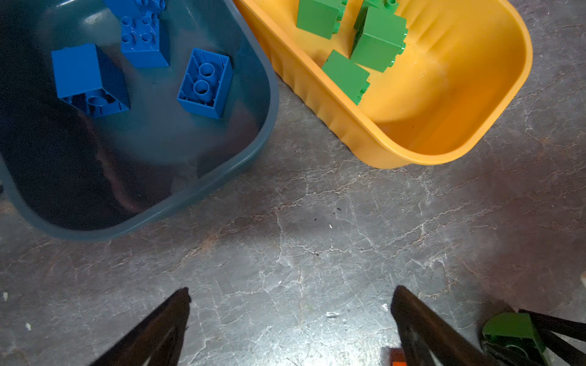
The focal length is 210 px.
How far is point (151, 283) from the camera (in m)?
0.17
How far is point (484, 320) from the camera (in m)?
0.19
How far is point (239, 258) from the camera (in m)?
0.18
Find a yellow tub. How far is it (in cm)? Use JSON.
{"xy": [436, 101], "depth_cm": 21.5}
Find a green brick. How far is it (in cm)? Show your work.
Position in the image: (346, 74)
Edge pixels: (324, 63), (366, 90)
Apparent span = √((366 − 324)² + (90 − 63)²) = 50 px
Physical span ≈ 4.2 cm
Depth = focal length × physical span ÷ apparent span = 210 × 4.2 ÷ 50 = 17.6 cm
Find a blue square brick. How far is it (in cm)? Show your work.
Position in the image: (206, 83)
Edge pixels: (197, 113), (214, 53)
Apparent span = √((214 − 197)² + (113 − 53)²) = 62 px
Physical span ≈ 5.3 cm
Depth = focal length × physical span ÷ apparent span = 210 × 5.3 ÷ 62 = 18.0 cm
